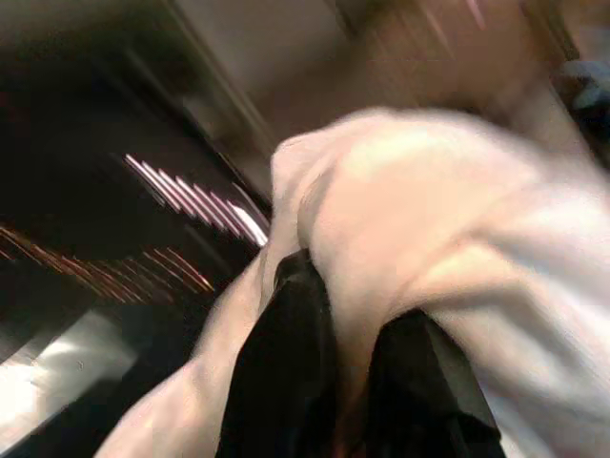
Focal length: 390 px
> depth of point [406, 292]
Give it in mm. Tell me briefly.
Along the camera's viewing axis, point [406, 292] is 65 millimeters out.
> What depth would a depth sensor at the camera report for point [309, 261]? Give it in mm. Tell me briefly.
In this image, the depth of point [309, 261] is roughly 77 millimeters.
> camera to point [408, 233] distance pls
Give it in mm. Tell me briefly.
Measured from the camera, point [408, 233] is 68 millimeters away.
> What depth does the camera see point [357, 231] at? Give it in mm. Tell me briefly.
In camera coordinates, point [357, 231] has a depth of 71 millimeters.
> Give the depth of point [507, 288] relative to the camera. Give it in mm. Tell me briefly.
Point [507, 288] appears at a camera distance of 61 millimeters.
